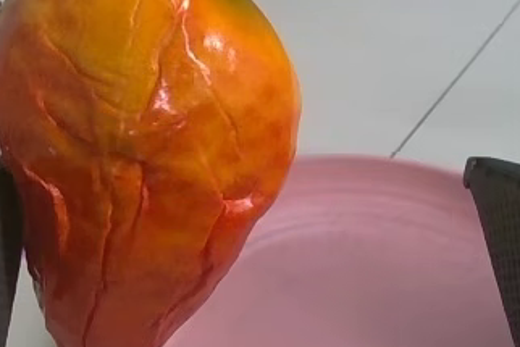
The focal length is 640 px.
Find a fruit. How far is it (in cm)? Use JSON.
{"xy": [136, 118], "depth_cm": 8.0}
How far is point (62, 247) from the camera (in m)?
0.085
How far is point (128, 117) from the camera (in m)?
0.080
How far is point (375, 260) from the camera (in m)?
0.248
